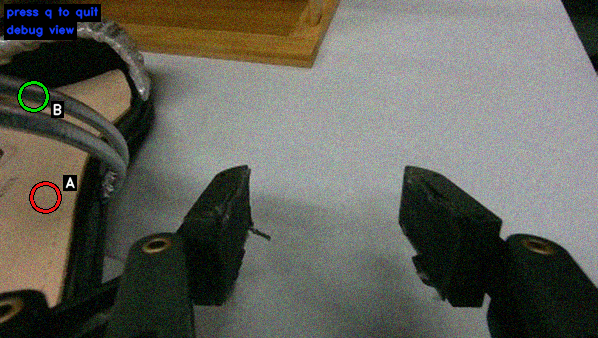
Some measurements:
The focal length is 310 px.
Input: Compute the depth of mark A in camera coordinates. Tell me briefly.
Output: Depth: 9.4 centimetres.
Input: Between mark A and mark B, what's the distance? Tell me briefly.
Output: Just about 4.0 centimetres.
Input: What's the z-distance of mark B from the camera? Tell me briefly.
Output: That's 6.9 centimetres.
